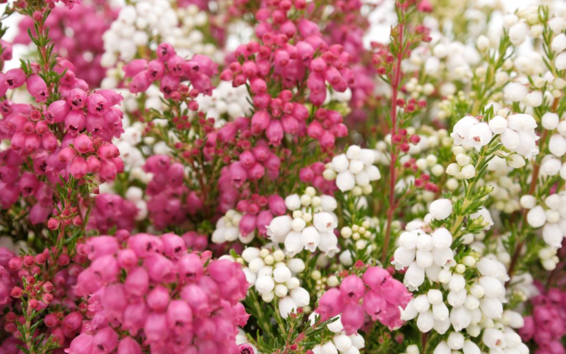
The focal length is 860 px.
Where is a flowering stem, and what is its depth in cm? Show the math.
Position in the image: (393, 146)
Endpoints: (383, 263), (402, 21)
Span in the image = sqrt((402 - 383)^2 + (263 - 21)^2) = 243 px
Actual span: about 5.7 cm
Distance = focal length * actual span / span in the image = 860 * 5.7 / 243 = 20.2 cm
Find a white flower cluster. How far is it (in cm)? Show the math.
Position in the image: (468, 307)
Endpoints: (405, 307), (521, 317)
Span in the image = sqrt((521 - 405)^2 + (317 - 307)^2) = 116 px
Actual span: about 2.6 cm
Distance = focal length * actual span / span in the image = 860 * 2.6 / 116 = 19.3 cm
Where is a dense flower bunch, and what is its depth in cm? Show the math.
Position in the image: (158, 296)
Endpoints: (75, 288), (245, 310)
Span in the image = sqrt((245 - 75)^2 + (310 - 288)^2) = 171 px
Actual span: about 3.1 cm
Distance = focal length * actual span / span in the image = 860 * 3.1 / 171 = 15.6 cm
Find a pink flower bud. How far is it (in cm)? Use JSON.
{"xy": [179, 317], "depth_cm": 15.1}
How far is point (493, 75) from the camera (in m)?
0.222
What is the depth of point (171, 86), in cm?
20.3
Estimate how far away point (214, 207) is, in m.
0.235
